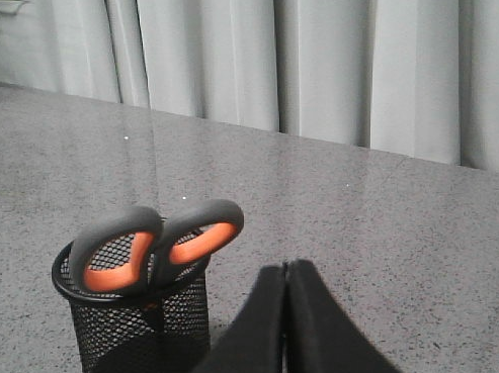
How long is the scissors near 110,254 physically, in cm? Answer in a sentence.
Tip to tip, the scissors near 110,254 measures about 7.6 cm.
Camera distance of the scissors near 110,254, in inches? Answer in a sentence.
Seen from the camera, the scissors near 110,254 lies at a depth of 13.1 in.
